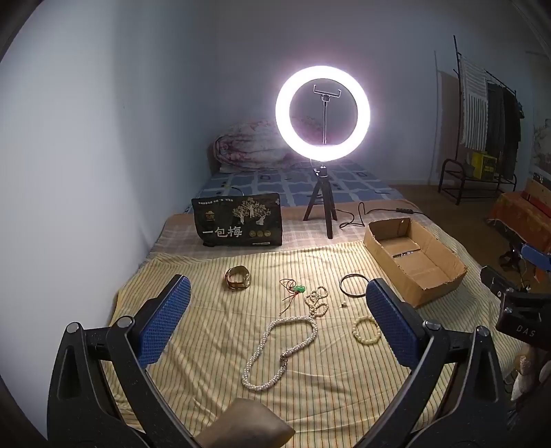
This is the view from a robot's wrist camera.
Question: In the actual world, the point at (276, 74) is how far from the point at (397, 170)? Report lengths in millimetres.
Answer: Roughly 1493 millimetres

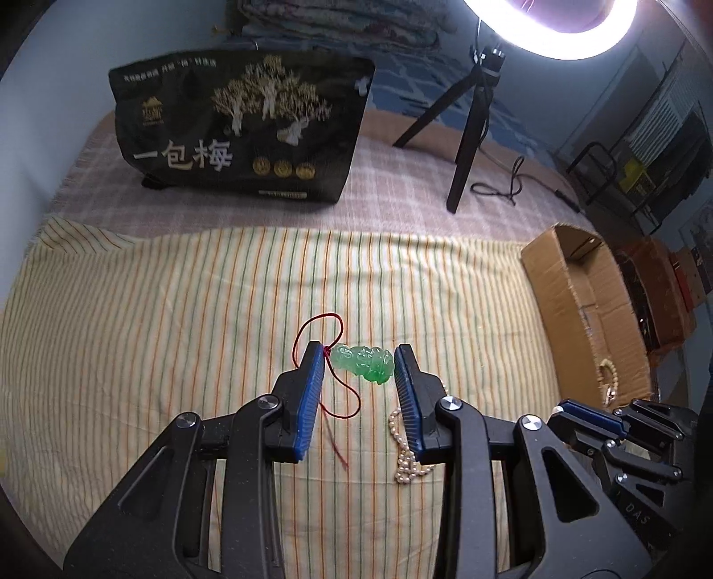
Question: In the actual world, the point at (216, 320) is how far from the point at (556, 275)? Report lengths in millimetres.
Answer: Roughly 319 millimetres

